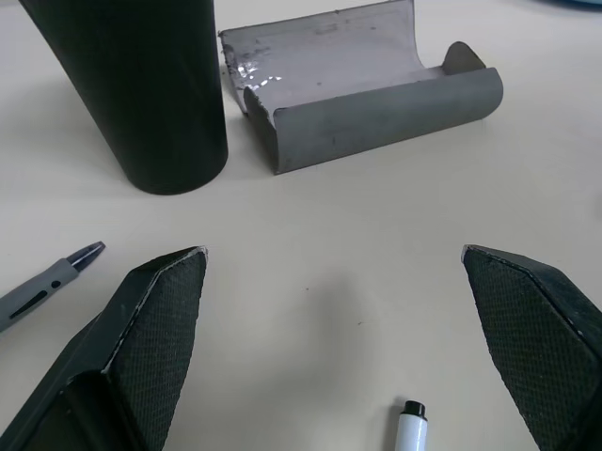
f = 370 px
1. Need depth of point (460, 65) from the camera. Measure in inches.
~10.3 inches
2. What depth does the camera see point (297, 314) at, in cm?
~15.6 centimetres
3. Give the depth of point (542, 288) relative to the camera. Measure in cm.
~6.9 centimetres
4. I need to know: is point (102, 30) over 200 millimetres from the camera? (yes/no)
No
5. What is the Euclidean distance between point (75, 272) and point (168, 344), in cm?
~12.3 centimetres
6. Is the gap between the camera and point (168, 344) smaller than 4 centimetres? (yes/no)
No
